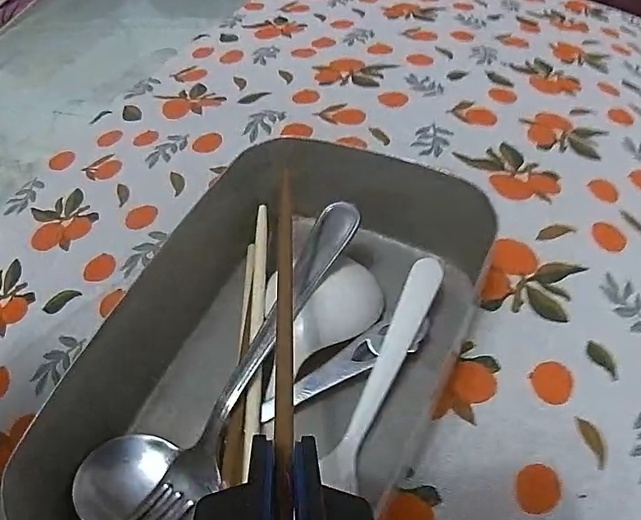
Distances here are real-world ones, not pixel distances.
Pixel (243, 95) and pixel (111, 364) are 252 mm apart.
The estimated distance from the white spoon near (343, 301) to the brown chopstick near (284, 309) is 66 mm.
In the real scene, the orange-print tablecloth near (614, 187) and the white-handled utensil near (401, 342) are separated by 190 mm, point to point.
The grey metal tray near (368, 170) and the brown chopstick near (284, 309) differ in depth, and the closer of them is the brown chopstick.
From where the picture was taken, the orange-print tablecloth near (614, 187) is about 278 mm away.
